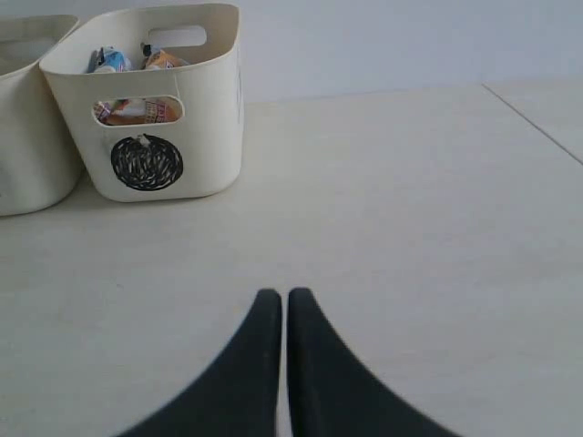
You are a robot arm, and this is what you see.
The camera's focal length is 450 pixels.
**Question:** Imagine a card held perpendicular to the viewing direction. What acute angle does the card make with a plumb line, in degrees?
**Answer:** 38°

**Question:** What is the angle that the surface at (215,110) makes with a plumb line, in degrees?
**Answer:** 7°

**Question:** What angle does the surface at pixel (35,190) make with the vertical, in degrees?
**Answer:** 4°

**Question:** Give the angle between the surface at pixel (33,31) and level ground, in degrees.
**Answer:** 90°

